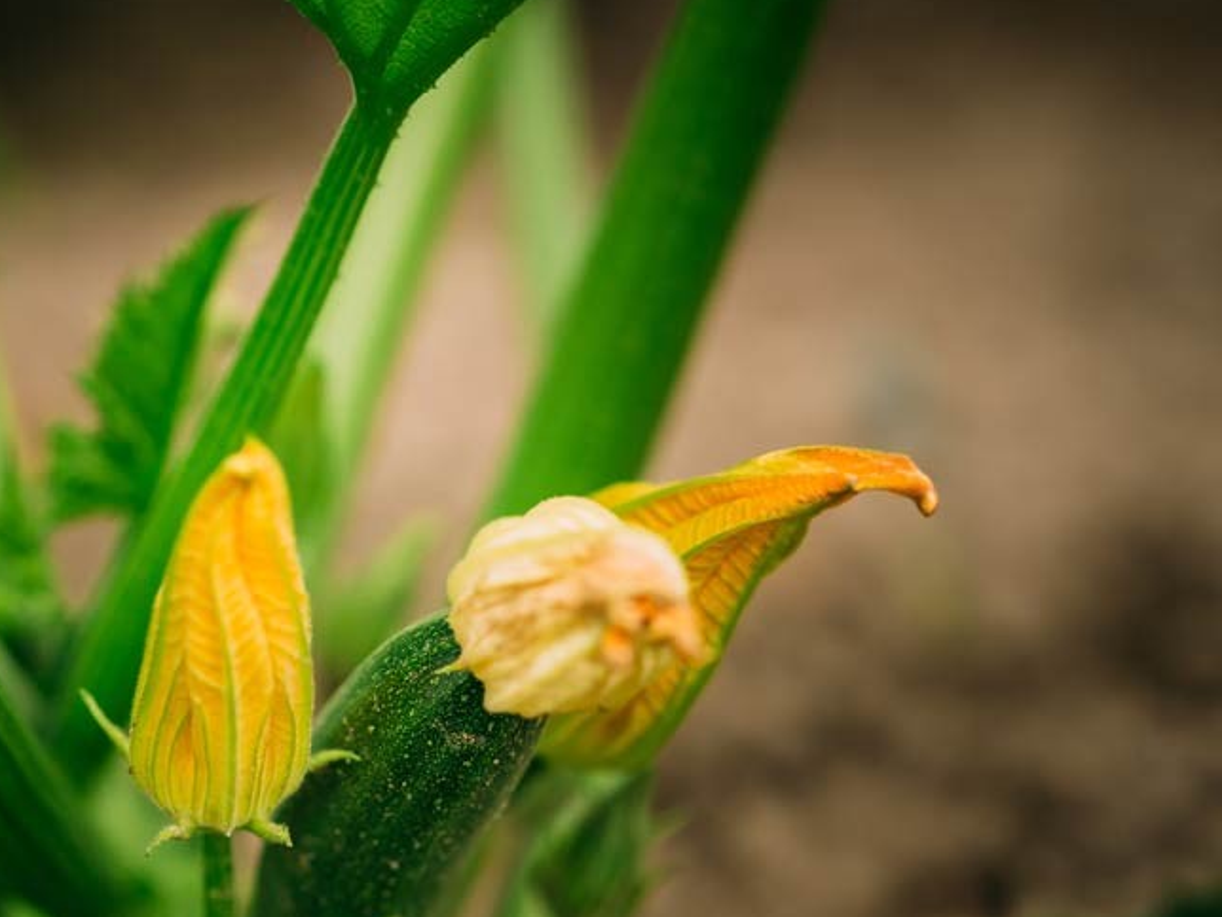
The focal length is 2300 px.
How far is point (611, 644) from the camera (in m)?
0.402
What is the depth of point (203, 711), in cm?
42.1
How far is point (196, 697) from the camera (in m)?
0.420
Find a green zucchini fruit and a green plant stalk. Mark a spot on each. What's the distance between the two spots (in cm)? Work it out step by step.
Green zucchini fruit: at (370, 853), depth ≈ 48.2 cm
Green plant stalk: at (222, 430), depth ≈ 48.2 cm
Offset in the image plane ≈ 9.4 cm
Depth offset = 48.2 - 48.2 = 0.0 cm
Distance = √(offset in the image plane² + depth offset²) = √(9.4² + 0.0²) = 9.4 cm
